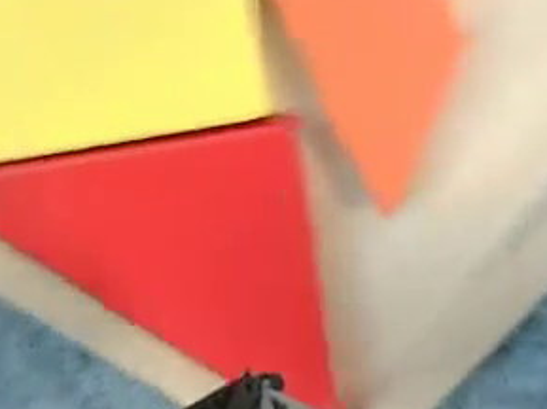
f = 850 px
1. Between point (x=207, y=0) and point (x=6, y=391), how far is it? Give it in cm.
9.7 centimeters
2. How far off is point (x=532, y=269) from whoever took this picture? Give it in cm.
15.7 centimeters
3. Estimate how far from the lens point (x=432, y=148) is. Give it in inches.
6.2 inches
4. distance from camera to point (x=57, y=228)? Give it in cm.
16.0 centimeters
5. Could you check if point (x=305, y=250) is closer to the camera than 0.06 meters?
No
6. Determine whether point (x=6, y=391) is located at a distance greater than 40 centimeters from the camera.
No
